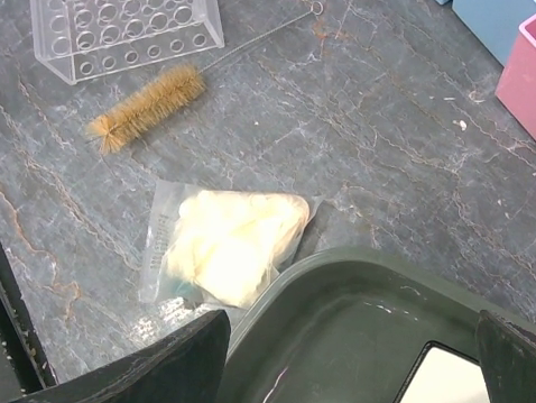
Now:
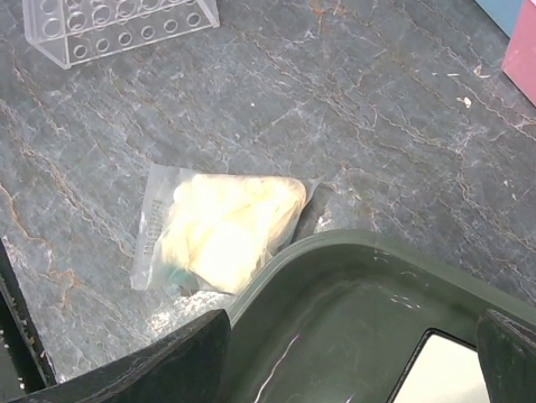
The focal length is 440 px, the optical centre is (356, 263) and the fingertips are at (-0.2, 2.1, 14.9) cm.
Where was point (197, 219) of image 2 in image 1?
[204, 234]
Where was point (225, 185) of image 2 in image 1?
[232, 202]
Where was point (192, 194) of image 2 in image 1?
[198, 210]
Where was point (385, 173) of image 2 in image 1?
[384, 191]
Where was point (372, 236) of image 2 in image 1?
[374, 253]
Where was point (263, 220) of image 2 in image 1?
[267, 236]
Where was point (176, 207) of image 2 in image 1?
[182, 222]
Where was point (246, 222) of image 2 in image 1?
[251, 238]
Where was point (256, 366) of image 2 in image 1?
[260, 378]
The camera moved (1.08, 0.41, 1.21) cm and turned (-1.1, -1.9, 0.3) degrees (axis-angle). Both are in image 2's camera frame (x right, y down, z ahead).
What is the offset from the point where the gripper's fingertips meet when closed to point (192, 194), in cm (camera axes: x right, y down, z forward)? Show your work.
In image 1: (198, 210)
Lens distortion: small
Corrected for the turn = (198, 210) rotated by (1.1, 1.9, -0.3) degrees = (214, 203)
Shift in x = 214 - 192 = 22 px
Pixels from centre = 214 - 356 = -142 px
Depth = (focal length × move right - pixels from centre × move ahead) / shift = (440 × 1.08 - (-142) × 1.21) / 22 = (475.2 - (-171.82)) / 22 = 647.02 / 22 = 29.4 cm
Right of the camera = (x - centre x) × depth / focal length = (192 - 356) × 29.4 / 440 = -11.0 cm
Down from the camera = (y - centre y) × depth / focal length = (194 - 263) × 29.4 / 440 = -4.6 cm
Offset = (right, down, depth) - fingertips = (-11.0, -4.6, 29.4) - (-0.2, 2.1, 14.9) = (-10.8, -6.7, 14.5) cm
Is that point where the fingertips would close? no
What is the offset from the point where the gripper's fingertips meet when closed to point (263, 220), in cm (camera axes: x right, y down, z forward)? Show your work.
In image 1: (267, 236)
Lens distortion: small
Corrected for the turn = (267, 236) rotated by (1.1, 1.9, -0.3) degrees = (282, 228)
Shift in x = 282 - 263 = 19 px
Pixels from centre = 282 - 356 = -74 px
Depth = (focal length × move right - pixels from centre × move ahead) / shift = (440 × 1.08 - (-74) × 1.21) / 19 = (475.2 - (-89.54)) / 19 = 564.74 / 19 = 29.7 cm
Right of the camera = (x - centre x) × depth / focal length = (263 - 356) × 29.7 / 440 = -6.3 cm
Down from the camera = (y - centre y) × depth / focal length = (220 - 263) × 29.7 / 440 = -2.9 cm
Offset = (right, down, depth) - fingertips = (-6.3, -2.9, 29.7) - (-0.2, 2.1, 14.9) = (-6.1, -5.0, 14.8) cm
Is that point where the fingertips would close? no
